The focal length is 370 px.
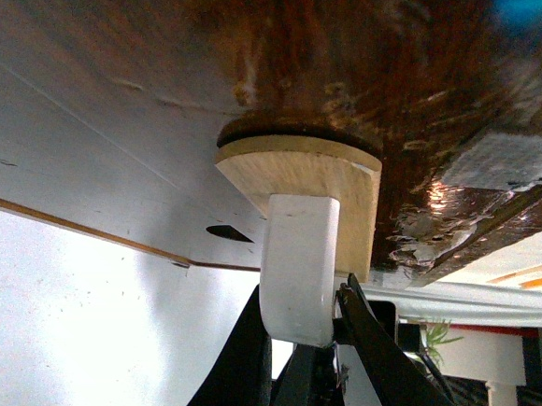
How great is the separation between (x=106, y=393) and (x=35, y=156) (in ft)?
0.689

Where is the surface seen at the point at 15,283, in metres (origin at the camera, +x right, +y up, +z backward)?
(-0.121, -0.038, -0.172)

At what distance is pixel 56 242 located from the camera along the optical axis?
194mm

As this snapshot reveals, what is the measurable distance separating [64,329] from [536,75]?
23.3 centimetres

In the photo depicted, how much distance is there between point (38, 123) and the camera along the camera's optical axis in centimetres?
6.7

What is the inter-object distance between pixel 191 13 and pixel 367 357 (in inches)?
2.57

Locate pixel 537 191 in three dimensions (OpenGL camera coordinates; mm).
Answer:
(45, 2, -64)

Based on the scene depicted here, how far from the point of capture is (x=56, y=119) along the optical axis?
63 millimetres

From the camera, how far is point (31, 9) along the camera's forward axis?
38mm

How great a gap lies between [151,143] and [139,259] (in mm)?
220

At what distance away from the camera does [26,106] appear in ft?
0.199

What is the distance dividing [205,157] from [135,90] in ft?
0.073

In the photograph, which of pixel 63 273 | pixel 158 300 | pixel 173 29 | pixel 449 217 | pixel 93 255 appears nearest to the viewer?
pixel 173 29

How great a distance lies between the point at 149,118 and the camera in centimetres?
5.7

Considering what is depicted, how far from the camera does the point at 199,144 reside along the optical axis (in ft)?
0.212

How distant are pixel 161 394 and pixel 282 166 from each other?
0.308 metres

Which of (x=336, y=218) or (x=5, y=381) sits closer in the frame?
(x=336, y=218)

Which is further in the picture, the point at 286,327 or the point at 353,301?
the point at 353,301

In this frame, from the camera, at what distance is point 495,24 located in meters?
0.030

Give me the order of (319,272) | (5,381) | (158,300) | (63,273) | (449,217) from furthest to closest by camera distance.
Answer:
(158,300)
(63,273)
(5,381)
(449,217)
(319,272)

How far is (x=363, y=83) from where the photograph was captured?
0.131ft

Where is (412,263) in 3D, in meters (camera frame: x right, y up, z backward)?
(0.060, -0.026, -0.159)

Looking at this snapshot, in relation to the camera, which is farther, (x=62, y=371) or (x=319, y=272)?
(x=62, y=371)
